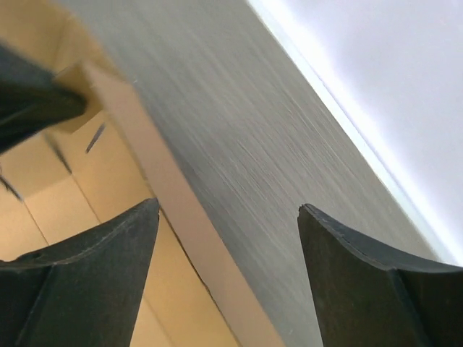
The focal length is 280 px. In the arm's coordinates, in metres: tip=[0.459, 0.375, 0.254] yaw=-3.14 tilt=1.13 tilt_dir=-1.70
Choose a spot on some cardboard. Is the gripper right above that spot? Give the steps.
Cardboard: at (73, 187)
Where the gripper would land: (182, 227)
Gap right in the image ~ -0.130 m
Gap up in the image ~ 0.042 m
Image right, in the arm's axes = (cos(yaw), sin(yaw)) = (cos(-3.14), sin(-3.14)) = (-1.000, -0.002)
Image up, in the arm's axes = (-sin(yaw), cos(yaw)) = (0.002, -1.000)
Move = gap right * image right + gap up * image up = -0.130 * (-1.000, -0.002) + 0.042 * (0.002, -1.000) = (0.130, -0.042) m
Goal = tip + move = (0.459, 0.375) + (0.130, -0.042) = (0.589, 0.333) m
Length of the move = sqrt(0.130**2 + (-0.042)**2) = 0.137 m
Lined up (within 0.02 m)? 0.137 >= 0.02, so no
